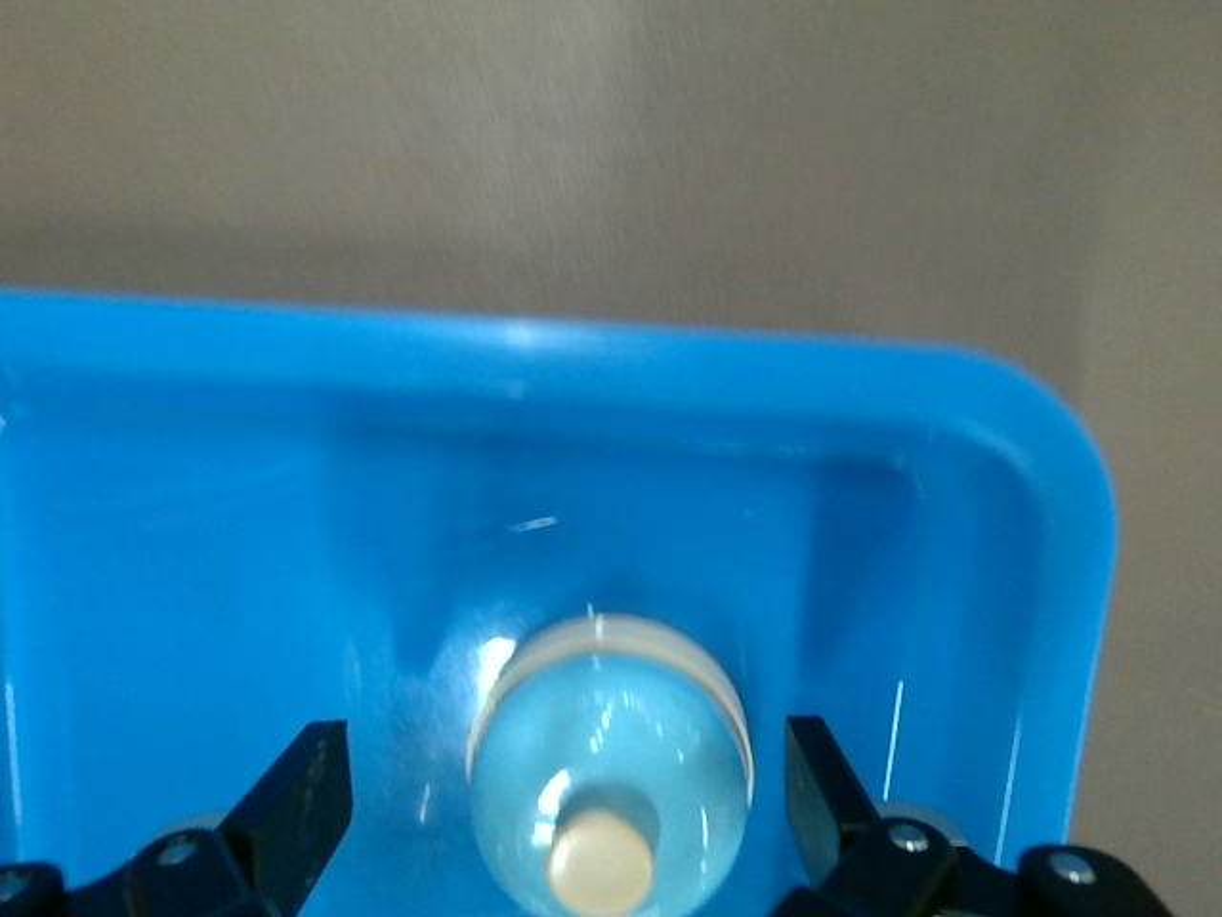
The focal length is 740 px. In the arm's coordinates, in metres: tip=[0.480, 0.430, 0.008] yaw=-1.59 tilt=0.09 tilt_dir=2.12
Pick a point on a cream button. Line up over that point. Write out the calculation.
Cream button: pixel (600, 860)
Where the gripper would land: (566, 730)
Error right in the picture: about 0.009 m
Error up in the picture: about -0.010 m
Picture right, in the arm's axes = (cos(yaw), sin(yaw)) = (cos(-1.59), sin(-1.59)) = (-0.019, -1.000)
Picture up, in the arm's axes = (-sin(yaw), cos(yaw)) = (1.000, -0.019)
Move = error right * picture right + error up * picture up = 0.009 * (-0.019, -1.000) + (-0.010) * (1.000, -0.019) = (-0.010, -0.009) m
Target = tip + move = (0.480, 0.430) + (-0.010, -0.009) = (0.470, 0.421) m
Length of the move = sqrt((-0.010)^2 + (-0.009)^2) = 0.013 m
Lined up before the move (within 0.02 m)? 0.013 < 0.02, so yes
